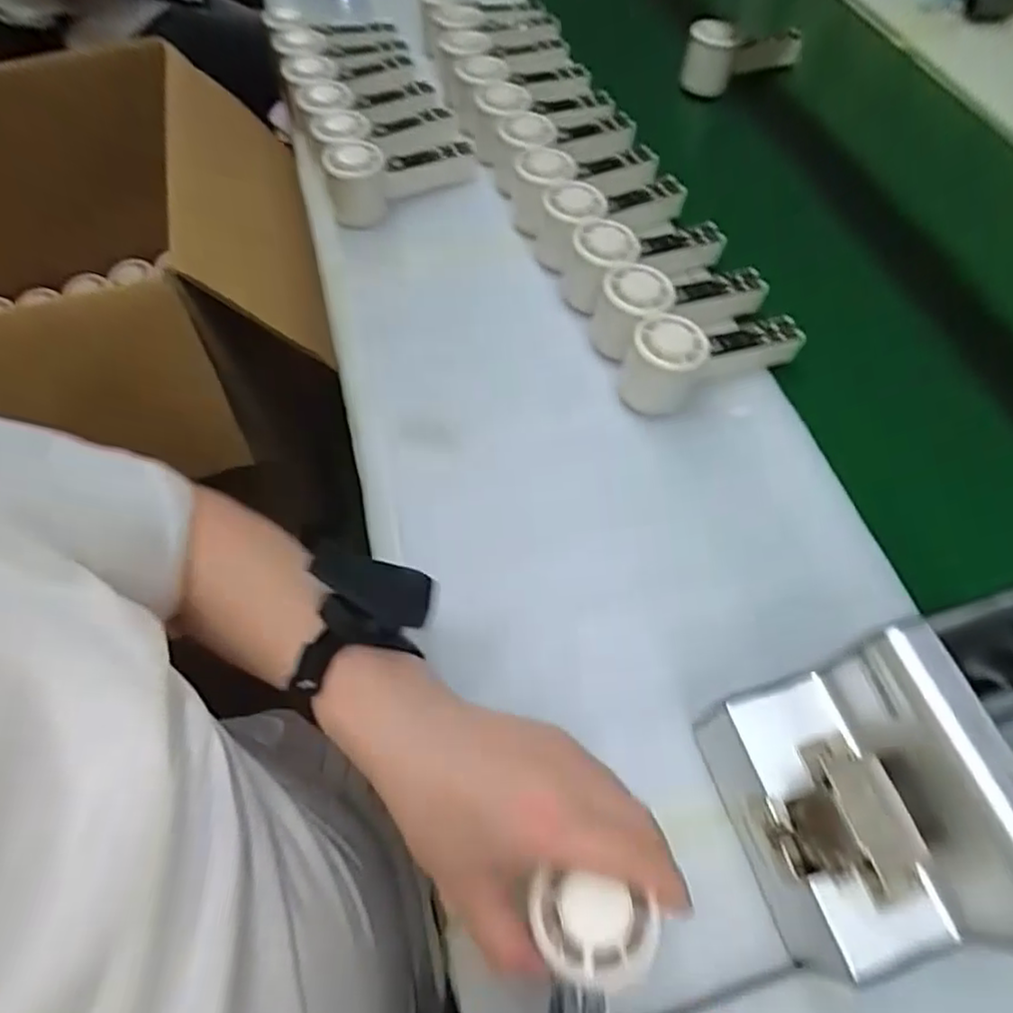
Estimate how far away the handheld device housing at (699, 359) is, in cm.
51.2
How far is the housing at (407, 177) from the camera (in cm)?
64.5
